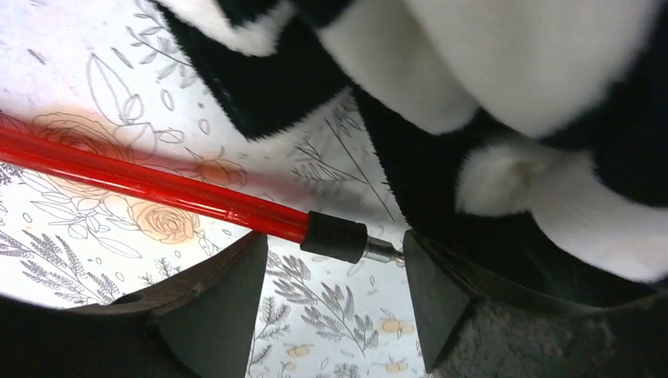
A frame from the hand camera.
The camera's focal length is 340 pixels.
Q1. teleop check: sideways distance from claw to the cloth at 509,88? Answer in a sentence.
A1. Taken left-right from the claw, the cloth at 509,88 is located 2.9 centimeters to the right.

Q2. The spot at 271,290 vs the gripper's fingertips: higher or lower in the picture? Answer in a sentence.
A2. In the picture, the spot at 271,290 appears lower than the gripper's fingertips.

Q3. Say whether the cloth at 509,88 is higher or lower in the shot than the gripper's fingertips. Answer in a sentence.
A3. The cloth at 509,88 is higher in the shot.

